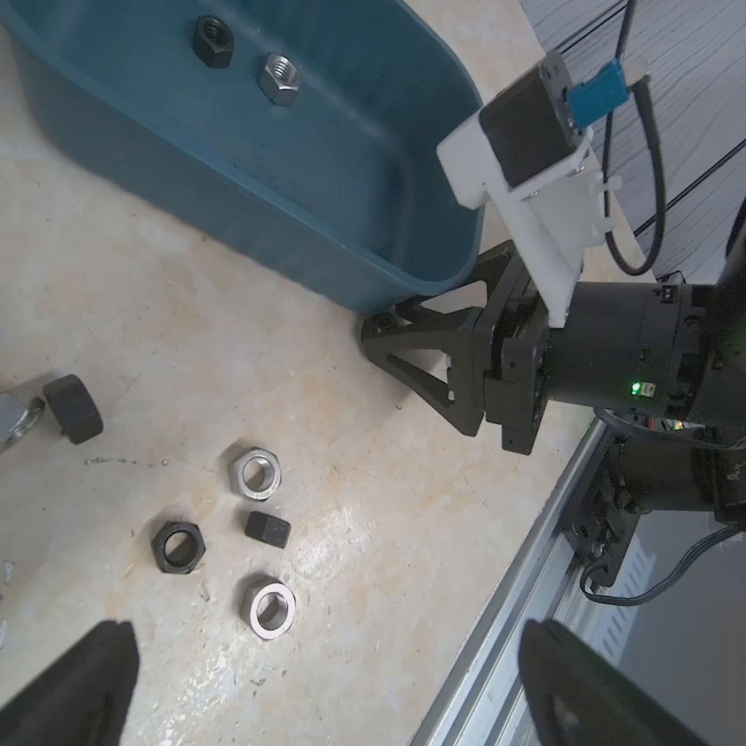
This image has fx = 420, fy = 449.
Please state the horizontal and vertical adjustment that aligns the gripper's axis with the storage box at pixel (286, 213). 1.2 cm to the left, then 7.1 cm up
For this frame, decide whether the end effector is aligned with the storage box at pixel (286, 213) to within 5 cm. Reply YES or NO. NO
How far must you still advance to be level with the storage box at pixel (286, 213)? ~12.8 cm
